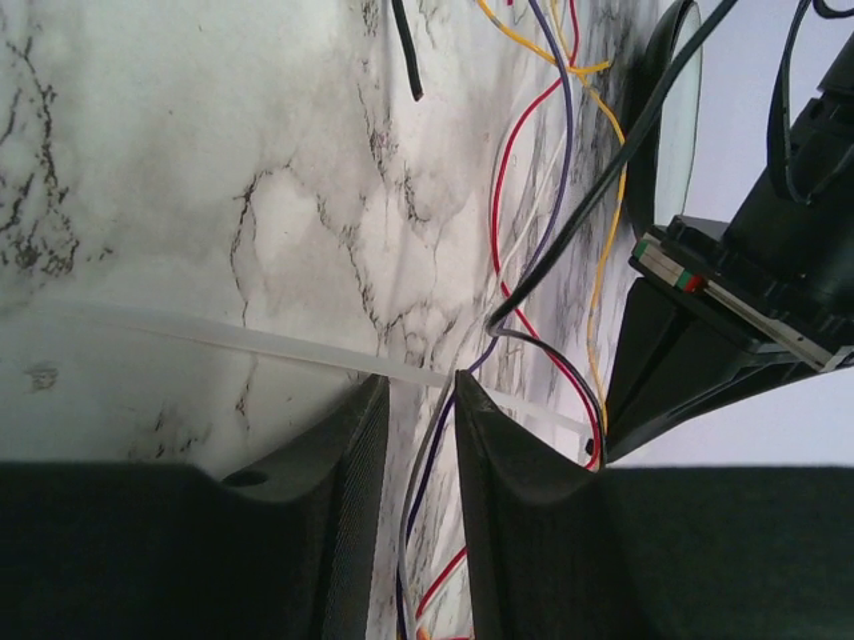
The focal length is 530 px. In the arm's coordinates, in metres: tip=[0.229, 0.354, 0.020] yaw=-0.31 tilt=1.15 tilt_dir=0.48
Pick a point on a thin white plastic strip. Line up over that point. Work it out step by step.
Thin white plastic strip: at (162, 323)
Spot straight below the gripper: (382, 381)
Offset right in the image: about -0.068 m
Offset up in the image: about 0.028 m
Image right, in the arm's axes = (cos(yaw), sin(yaw)) = (cos(-0.31), sin(-0.31)) = (0.952, -0.305)
Image up, in the arm's axes = (-sin(yaw), cos(yaw)) = (0.305, 0.952)
Move = offset right * image right + offset up * image up = -0.068 * (0.952, -0.305) + 0.028 * (0.305, 0.952) = (-0.056, 0.047) m
Target = tip + move = (0.229, 0.354) + (-0.056, 0.047) = (0.173, 0.401) m
Length of the move = sqrt((-0.056)^2 + 0.047^2) = 0.073 m
Lined up before moving (within 0.02 m)? 0.073 >= 0.02, so no
